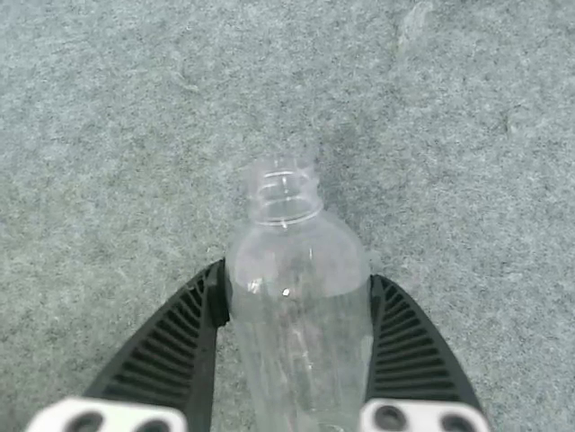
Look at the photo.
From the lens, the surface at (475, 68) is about 23.7 cm away.
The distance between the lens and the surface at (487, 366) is 19.6 cm.
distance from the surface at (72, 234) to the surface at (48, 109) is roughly 8.1 cm
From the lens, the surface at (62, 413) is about 7.2 cm away.
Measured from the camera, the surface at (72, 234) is 23.1 cm away.
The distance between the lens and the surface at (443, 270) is 21.2 cm.
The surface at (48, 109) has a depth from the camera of 24.9 cm.
